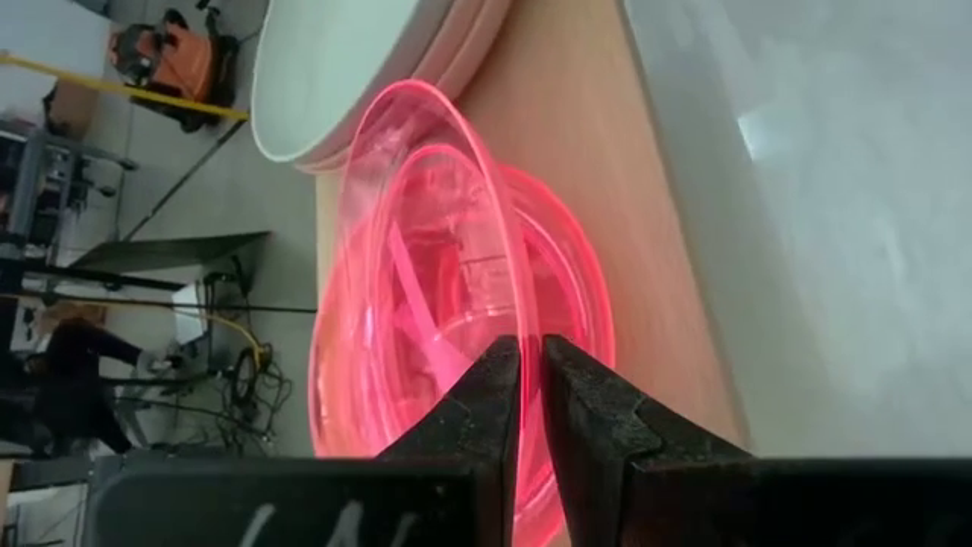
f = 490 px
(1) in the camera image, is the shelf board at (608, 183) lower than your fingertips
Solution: No.
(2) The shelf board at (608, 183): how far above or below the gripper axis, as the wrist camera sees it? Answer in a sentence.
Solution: The shelf board at (608, 183) is 2.9 cm up.
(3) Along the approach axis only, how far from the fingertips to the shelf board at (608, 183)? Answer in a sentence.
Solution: I'd say 6.9 cm.
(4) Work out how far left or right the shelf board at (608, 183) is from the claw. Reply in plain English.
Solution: 2.9 cm right to line up with the shelf board at (608, 183).
